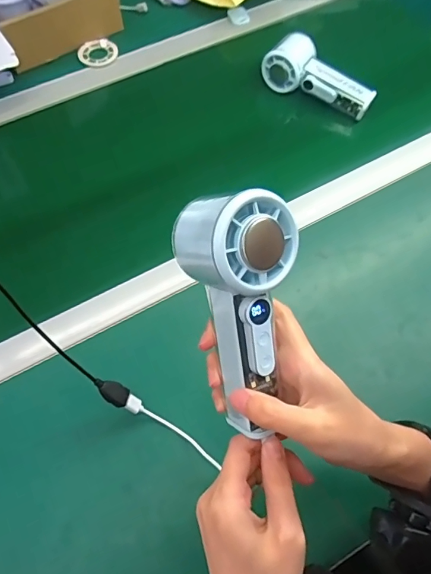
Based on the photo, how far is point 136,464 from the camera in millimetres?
399

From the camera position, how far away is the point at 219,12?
2.384 feet

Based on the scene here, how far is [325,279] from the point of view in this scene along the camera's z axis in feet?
1.625

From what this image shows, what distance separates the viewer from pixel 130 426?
16.09 inches

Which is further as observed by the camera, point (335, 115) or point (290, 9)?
point (290, 9)

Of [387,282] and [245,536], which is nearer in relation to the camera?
[245,536]

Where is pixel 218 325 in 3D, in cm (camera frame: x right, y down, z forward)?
(0.2, 2.5, 28.1)

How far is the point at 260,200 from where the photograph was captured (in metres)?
0.243

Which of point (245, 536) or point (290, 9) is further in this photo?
point (290, 9)

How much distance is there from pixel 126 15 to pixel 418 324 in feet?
2.089

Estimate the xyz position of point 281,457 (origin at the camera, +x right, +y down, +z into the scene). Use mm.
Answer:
(42, 108, 274)

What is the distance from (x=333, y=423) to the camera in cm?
25.5

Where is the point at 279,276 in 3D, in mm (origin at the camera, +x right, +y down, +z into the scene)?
(37, -6, 253)

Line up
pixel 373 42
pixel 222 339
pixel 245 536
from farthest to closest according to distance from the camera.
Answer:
pixel 373 42, pixel 222 339, pixel 245 536

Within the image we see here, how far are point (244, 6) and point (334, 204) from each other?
0.351m

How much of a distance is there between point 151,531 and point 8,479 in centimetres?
13.8

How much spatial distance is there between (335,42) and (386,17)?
0.460ft

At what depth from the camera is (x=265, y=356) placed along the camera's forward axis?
0.877 ft

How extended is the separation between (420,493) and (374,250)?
0.288m

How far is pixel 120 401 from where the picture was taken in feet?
1.302

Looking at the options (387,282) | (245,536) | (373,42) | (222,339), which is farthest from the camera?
(373,42)

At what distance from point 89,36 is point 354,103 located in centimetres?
40.7

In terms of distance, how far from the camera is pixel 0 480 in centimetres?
38.7
